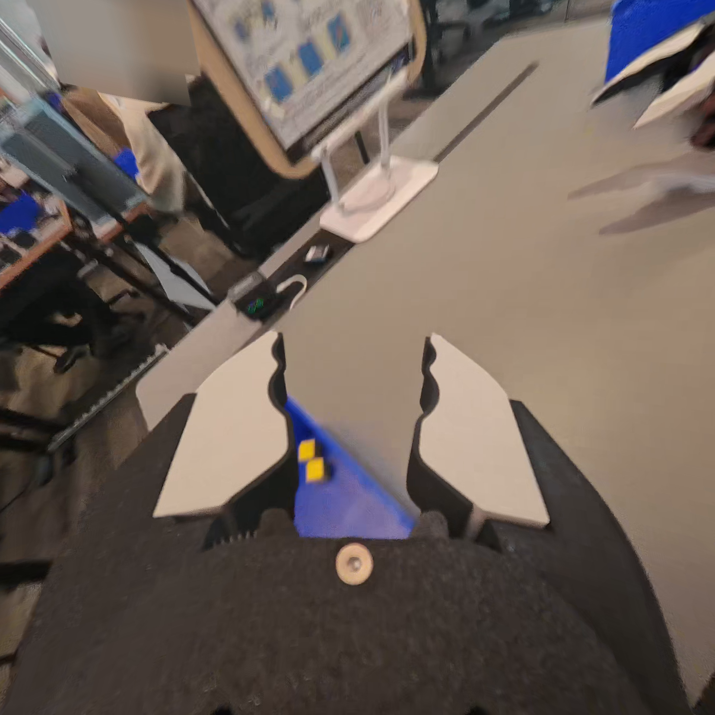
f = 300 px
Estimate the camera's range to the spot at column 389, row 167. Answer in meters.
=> About 0.629 m.
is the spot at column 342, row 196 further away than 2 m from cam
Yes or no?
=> No.
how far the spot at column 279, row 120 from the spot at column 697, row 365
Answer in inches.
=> Close to 22.0 in.
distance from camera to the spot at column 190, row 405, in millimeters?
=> Looks like 85 mm.
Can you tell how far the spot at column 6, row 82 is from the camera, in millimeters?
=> The camera is 4343 mm from the spot at column 6, row 82.
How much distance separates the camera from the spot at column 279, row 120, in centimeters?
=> About 41.4 cm from the camera.
